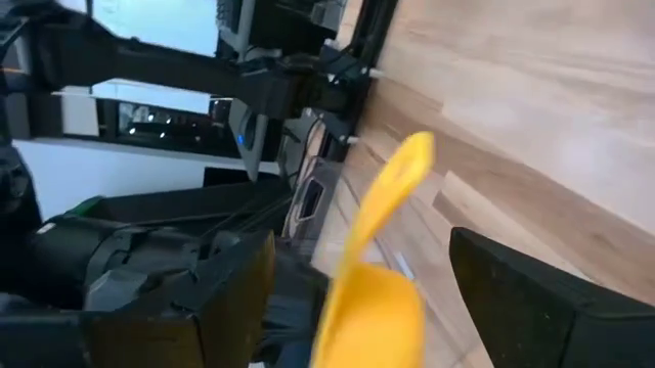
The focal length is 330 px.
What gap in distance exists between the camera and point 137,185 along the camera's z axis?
3.278 metres

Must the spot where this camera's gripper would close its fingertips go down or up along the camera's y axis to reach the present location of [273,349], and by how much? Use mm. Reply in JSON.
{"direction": "down", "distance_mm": 69}

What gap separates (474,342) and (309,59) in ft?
1.359

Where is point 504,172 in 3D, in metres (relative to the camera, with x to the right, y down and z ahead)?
(0.149, -0.011, 0.288)

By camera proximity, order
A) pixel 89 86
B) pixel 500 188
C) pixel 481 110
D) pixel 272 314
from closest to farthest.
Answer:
pixel 272 314 → pixel 500 188 → pixel 481 110 → pixel 89 86

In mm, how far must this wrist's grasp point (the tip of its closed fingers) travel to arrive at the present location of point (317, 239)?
540

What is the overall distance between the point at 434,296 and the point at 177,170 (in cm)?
349.2

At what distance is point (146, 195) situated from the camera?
3.139 meters

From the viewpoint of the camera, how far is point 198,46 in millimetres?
2837

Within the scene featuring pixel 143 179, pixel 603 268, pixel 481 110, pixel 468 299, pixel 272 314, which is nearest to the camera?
pixel 468 299

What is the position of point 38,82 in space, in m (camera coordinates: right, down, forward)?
(-0.309, -0.107, 0.344)

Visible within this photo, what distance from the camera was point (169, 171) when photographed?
336.0 cm

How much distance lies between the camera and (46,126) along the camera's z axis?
2.930 meters

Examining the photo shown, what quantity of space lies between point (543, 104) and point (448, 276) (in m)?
0.179

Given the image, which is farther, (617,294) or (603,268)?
(603,268)

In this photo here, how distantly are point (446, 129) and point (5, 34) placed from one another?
43.3cm

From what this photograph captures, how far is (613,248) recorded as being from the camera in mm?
211

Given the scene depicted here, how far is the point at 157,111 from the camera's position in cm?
309.3

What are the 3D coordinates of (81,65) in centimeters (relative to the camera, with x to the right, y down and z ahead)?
(-27.6, -13.0, 36.0)

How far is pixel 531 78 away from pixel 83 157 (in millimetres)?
3763

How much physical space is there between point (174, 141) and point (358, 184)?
3291mm

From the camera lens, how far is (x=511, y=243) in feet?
0.905

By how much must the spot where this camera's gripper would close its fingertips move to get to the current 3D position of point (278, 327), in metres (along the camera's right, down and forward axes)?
(-0.039, 0.058, 0.067)

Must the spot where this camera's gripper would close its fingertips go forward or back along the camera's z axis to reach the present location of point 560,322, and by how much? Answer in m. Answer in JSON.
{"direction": "back", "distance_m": 0.048}

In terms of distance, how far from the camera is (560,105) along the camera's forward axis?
25.0 cm

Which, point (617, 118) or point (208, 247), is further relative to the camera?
point (617, 118)

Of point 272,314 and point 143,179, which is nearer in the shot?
point 272,314
